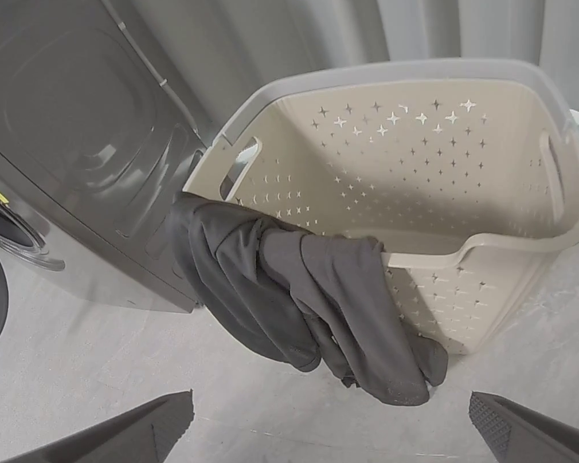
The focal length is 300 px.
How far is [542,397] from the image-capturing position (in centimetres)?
31.3

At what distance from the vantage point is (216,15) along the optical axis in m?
0.641

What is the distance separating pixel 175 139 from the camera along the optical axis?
0.666 m

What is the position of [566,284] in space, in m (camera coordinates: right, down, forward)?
(0.484, 0.090, 0.384)

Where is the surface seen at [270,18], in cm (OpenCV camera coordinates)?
(-5.8, -52.2, 64.6)

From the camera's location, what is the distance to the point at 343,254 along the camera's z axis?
0.766 feet

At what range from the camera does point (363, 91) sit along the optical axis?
372 millimetres

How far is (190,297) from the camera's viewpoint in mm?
676

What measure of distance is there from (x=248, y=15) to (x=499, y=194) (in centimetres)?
66.5

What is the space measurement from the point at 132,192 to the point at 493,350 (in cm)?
71.1

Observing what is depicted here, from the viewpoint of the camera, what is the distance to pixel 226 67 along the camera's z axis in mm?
780

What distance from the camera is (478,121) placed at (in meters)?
0.319

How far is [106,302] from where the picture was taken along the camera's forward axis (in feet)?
2.798

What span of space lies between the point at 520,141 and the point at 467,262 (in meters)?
0.220

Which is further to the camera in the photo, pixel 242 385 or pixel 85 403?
pixel 85 403

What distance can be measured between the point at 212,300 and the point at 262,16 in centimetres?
67.0

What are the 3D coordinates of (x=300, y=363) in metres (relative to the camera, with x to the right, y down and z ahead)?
(0.011, 0.165, 0.353)

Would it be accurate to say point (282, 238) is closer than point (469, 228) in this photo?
Yes

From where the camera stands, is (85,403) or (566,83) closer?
(566,83)

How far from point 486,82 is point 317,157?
0.951ft

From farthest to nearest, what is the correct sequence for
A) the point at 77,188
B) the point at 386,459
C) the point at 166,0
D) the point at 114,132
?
the point at 166,0, the point at 114,132, the point at 77,188, the point at 386,459

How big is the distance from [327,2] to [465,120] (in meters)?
0.469

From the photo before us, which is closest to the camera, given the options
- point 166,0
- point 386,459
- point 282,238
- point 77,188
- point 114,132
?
point 282,238
